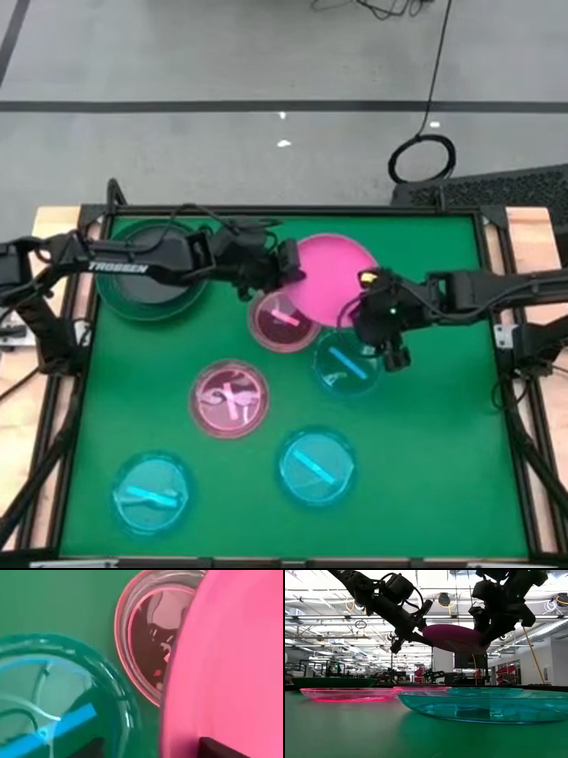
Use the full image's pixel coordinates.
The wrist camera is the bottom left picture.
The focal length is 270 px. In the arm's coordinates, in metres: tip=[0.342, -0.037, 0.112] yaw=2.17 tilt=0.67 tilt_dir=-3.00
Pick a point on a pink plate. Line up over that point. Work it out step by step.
Pink plate: at (273, 667)
Going straight down, the gripper lands at: (150, 747)
Offset right in the picture ≈ 0.063 m
Offset up in the picture ≈ 0.039 m
Picture right, in the arm's axes = (cos(yaw), sin(yaw)) = (cos(2.17), sin(2.17)) = (-0.564, 0.826)
Picture up, in the arm's axes = (-sin(yaw), cos(yaw)) = (-0.826, -0.564)
Move = offset right × picture right + offset up × picture up = 0.063 × (-0.564, 0.826) + 0.039 × (-0.826, -0.564) = (-0.068, 0.030) m
New position = tip + move = (0.342, -0.037) + (-0.068, 0.030) = (0.274, -0.007) m
Length of the move = √((-0.068)² + 0.030²) = 0.074 m
Lined up already (within 0.02 m)? 0.074 ≥ 0.02, so no
